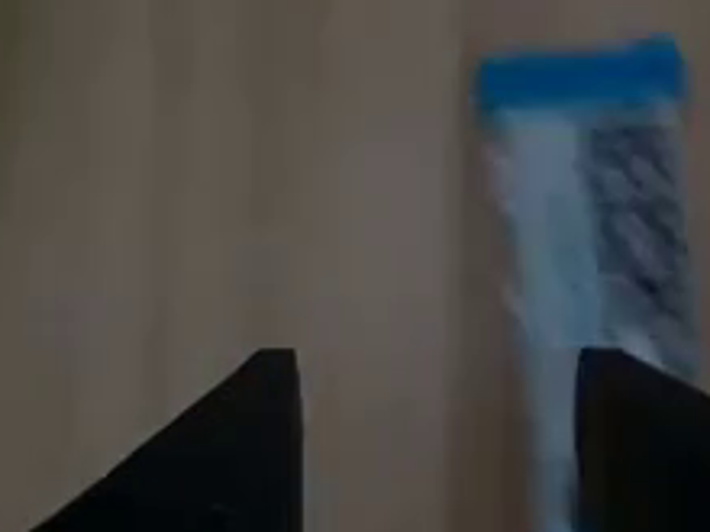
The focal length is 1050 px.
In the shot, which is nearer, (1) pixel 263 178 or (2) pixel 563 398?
(2) pixel 563 398

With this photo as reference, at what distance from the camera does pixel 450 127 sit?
0.613 feet

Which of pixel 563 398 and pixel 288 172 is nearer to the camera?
pixel 563 398

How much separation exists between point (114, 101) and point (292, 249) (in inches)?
1.84

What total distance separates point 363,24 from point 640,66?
0.166 ft

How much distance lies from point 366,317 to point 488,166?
0.113 ft

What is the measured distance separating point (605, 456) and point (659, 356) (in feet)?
0.258

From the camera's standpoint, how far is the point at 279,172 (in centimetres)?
19.3

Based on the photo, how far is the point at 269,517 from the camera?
0.082m

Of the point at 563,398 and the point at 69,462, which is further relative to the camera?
the point at 69,462

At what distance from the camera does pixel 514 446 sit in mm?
178

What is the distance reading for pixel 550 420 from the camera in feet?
0.561

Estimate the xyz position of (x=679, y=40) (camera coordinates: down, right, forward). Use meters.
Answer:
(-0.039, 0.056, 0.180)

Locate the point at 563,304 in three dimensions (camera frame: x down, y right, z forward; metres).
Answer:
(0.006, 0.034, 0.171)

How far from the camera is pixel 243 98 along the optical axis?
0.642ft

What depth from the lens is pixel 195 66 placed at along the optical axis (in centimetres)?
19.8

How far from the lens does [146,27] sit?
0.661ft

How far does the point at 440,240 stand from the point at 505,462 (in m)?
0.040

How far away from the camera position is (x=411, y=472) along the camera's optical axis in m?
0.182

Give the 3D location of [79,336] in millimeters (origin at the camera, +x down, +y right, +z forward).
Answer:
(13, -52, 197)
